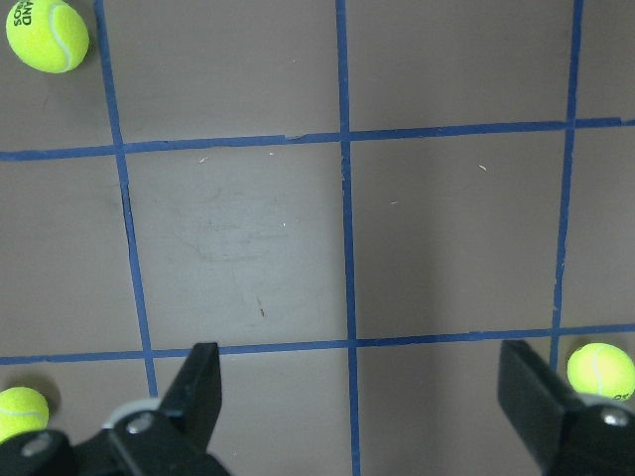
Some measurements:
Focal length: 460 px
* **the surface at <163, 305> depth estimate:** 525 millimetres
* **the surface at <522, 263> z-depth:** 522 millimetres
* **the surface at <89, 411> distance from viewpoint:** 554 millimetres
* **sensor-to-surface at <117, 368> distance:** 542 millimetres
* **the surface at <493, 397> depth estimate:** 560 millimetres
* **camera range to the surface at <420, 265>:** 520 millimetres
